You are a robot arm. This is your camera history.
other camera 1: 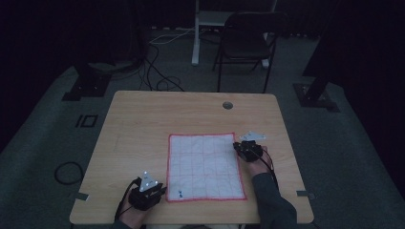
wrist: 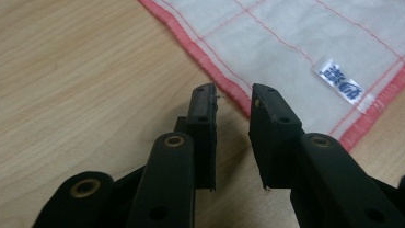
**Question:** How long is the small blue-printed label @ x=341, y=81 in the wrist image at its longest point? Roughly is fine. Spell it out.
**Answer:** three centimetres

